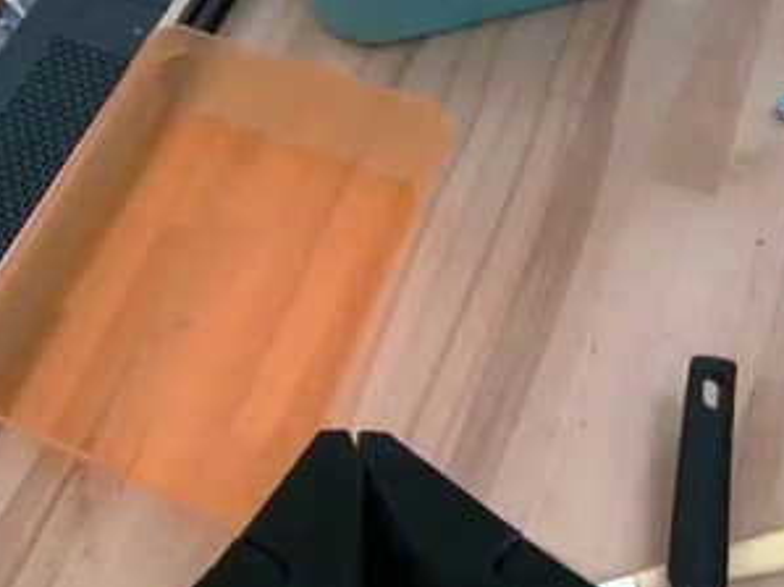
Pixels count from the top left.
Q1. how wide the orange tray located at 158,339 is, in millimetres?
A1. approximately 192mm

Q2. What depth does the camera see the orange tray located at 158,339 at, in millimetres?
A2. approximately 489mm

